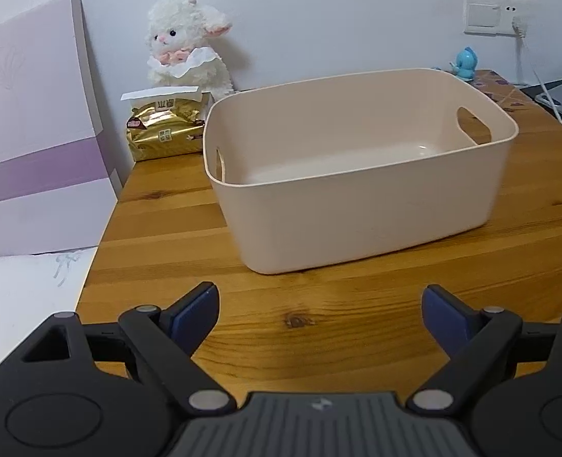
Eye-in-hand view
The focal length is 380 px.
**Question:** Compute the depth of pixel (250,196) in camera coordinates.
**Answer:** around 11.4 inches

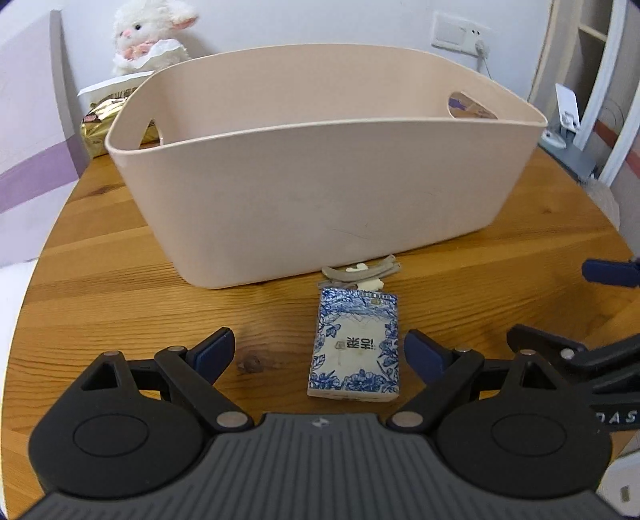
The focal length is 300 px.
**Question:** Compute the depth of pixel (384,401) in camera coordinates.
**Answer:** around 5.8 inches

